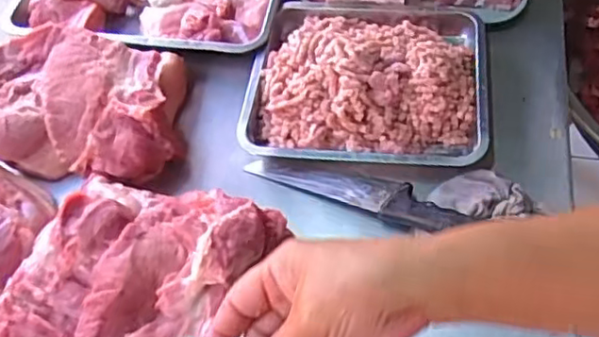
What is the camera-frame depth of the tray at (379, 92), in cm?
80.3
